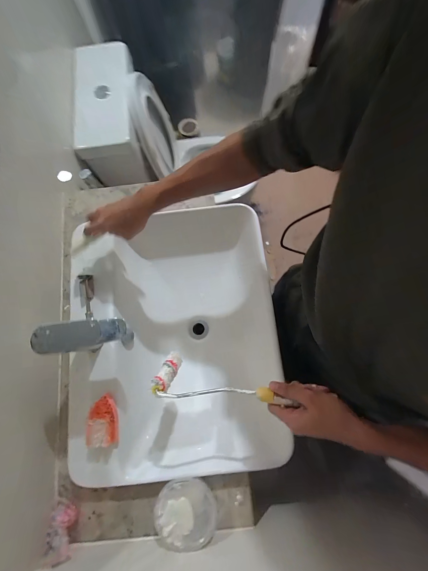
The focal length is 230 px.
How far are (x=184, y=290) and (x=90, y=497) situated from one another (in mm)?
499

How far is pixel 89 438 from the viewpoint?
45.8 centimetres

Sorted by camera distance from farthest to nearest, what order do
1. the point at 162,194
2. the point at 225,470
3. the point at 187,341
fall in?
1. the point at 187,341
2. the point at 225,470
3. the point at 162,194

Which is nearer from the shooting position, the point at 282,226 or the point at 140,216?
the point at 140,216

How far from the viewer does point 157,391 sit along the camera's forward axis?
39.6 centimetres

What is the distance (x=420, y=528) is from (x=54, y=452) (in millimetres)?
752

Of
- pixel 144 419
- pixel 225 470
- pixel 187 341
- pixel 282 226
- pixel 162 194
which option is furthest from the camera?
pixel 282 226

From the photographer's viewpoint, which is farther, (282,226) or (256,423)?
(282,226)

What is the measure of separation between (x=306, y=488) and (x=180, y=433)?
0.346 metres

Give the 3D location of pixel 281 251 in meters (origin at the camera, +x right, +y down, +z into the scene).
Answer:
(0.418, -0.210, 1.448)

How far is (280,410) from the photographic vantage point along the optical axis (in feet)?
1.192

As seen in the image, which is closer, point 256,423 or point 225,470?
point 225,470

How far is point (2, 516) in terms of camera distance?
1.308ft

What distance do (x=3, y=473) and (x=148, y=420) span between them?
0.861 ft

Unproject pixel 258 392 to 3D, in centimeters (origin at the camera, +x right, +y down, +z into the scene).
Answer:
(7.2, 17.4, 38.4)

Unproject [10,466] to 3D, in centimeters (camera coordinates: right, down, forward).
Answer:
(-38.4, 34.2, 44.4)

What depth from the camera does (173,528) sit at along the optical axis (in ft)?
1.454

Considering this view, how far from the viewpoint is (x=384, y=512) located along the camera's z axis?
0.501 meters

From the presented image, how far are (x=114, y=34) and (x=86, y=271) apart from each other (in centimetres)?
160.1

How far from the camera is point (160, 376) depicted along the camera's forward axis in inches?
16.83

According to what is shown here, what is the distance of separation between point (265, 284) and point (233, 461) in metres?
0.406

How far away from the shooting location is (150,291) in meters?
0.624

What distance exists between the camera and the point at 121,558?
1.470 ft
